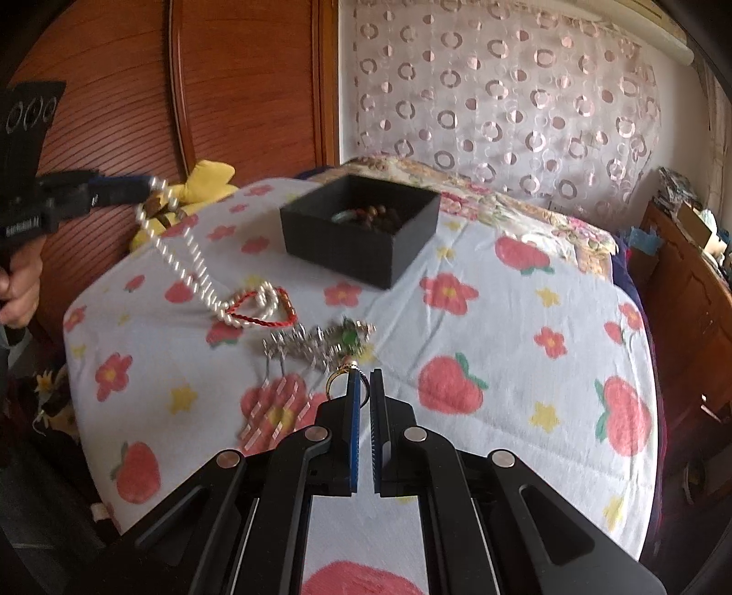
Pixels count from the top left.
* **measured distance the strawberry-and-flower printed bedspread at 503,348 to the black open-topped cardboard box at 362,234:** 0.152 metres
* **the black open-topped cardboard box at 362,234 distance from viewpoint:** 0.231 metres
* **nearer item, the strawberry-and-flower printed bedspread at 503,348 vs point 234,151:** the strawberry-and-flower printed bedspread at 503,348
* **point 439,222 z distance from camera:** 0.359 metres
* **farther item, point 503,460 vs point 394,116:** point 394,116
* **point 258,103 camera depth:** 0.831 metres
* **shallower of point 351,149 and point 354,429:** point 354,429
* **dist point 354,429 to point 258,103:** 1.200 metres
